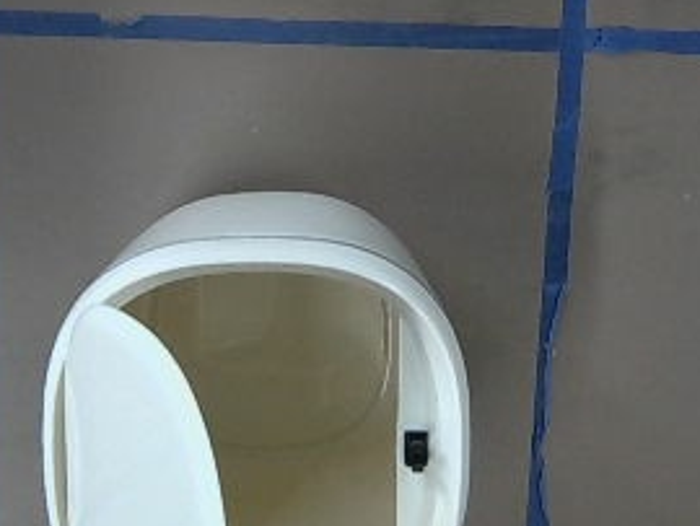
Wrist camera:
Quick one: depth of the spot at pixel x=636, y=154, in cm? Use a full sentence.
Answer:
The spot at pixel x=636, y=154 lies at roughly 49.0cm from the camera.
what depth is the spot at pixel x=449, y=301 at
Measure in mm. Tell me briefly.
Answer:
The spot at pixel x=449, y=301 is at a depth of 503mm.
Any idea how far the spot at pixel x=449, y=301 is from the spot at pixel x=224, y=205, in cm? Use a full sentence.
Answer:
Measured in 3D, the distance from the spot at pixel x=449, y=301 to the spot at pixel x=224, y=205 is 11.0cm.
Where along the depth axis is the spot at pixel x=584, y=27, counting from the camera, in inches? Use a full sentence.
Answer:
The z-distance from the camera to the spot at pixel x=584, y=27 is 18.8in.
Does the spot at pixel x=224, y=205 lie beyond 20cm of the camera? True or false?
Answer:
True
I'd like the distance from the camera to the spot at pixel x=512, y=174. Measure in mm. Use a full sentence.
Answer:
The spot at pixel x=512, y=174 lies at roughly 490mm from the camera.
